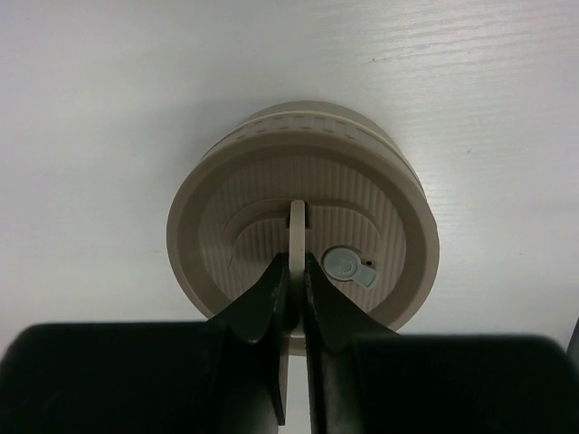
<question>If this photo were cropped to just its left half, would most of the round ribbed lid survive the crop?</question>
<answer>no</answer>
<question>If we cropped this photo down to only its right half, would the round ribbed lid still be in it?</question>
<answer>yes</answer>
